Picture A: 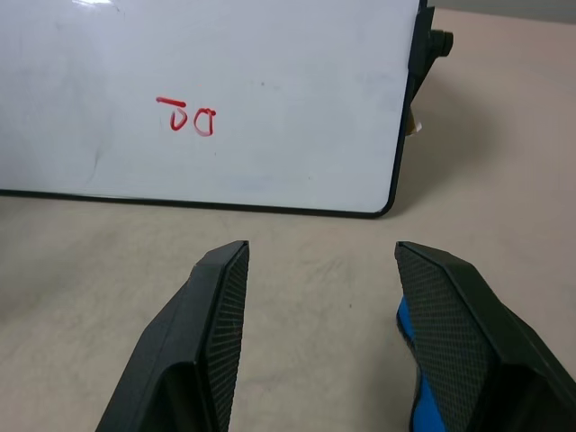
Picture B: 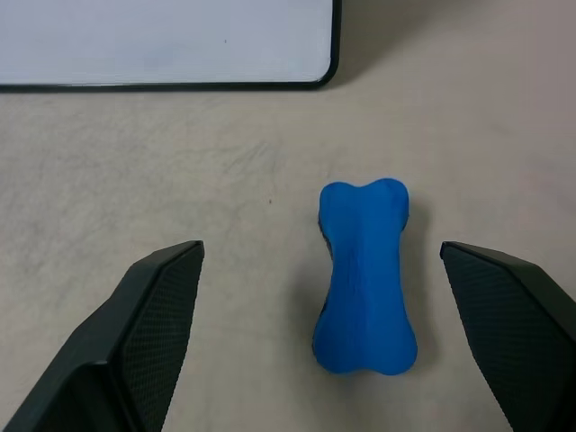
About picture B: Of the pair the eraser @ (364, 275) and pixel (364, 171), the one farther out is pixel (364, 171).
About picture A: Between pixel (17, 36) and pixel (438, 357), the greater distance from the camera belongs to pixel (17, 36).
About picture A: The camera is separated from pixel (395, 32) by 18.7 cm.
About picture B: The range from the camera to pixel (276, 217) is 15.3 cm.
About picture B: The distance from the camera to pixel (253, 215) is 15.4 cm.
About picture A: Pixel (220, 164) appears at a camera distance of 21.3 cm.
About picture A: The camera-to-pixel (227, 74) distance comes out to 19.5 cm.
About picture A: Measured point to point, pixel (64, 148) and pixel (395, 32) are 20.3 cm apart.
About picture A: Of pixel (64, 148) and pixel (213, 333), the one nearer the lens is pixel (213, 333).
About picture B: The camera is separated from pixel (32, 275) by 14.7 cm.
